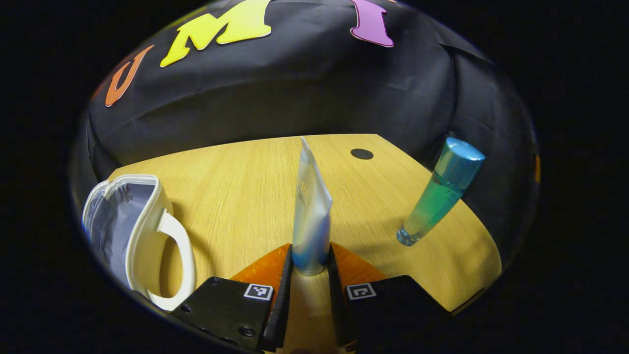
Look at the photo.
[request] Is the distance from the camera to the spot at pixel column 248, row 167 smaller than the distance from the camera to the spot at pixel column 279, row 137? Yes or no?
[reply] Yes
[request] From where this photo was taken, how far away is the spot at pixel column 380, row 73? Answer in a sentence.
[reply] It's 32.8 cm away.
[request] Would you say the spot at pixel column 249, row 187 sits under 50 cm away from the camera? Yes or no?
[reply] Yes
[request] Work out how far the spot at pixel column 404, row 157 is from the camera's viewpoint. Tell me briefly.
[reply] Around 34.3 cm.
